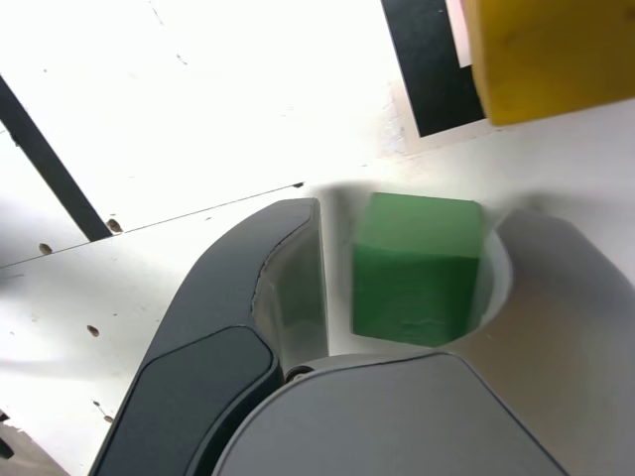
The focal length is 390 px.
In this image, which is closer: the surface at (x=112, y=351) or the surface at (x=383, y=98)?
Options: the surface at (x=383, y=98) | the surface at (x=112, y=351)
Answer: the surface at (x=383, y=98)
In this image, which is closer: the surface at (x=114, y=360) or the surface at (x=147, y=408)?
Options: the surface at (x=147, y=408) | the surface at (x=114, y=360)
Answer: the surface at (x=147, y=408)
In this image, which is closer: the surface at (x=301, y=195) or the surface at (x=28, y=414)?
Options: the surface at (x=301, y=195) | the surface at (x=28, y=414)
Answer: the surface at (x=301, y=195)
Straight-line distance, the surface at (x=383, y=98) to the surface at (x=112, y=351)?
Options: 57 cm | 25 cm | 38 cm
Answer: 25 cm
How far does the surface at (x=343, y=207) lie from the point of view of this shot?
Options: 16 cm | 25 cm
Answer: 16 cm
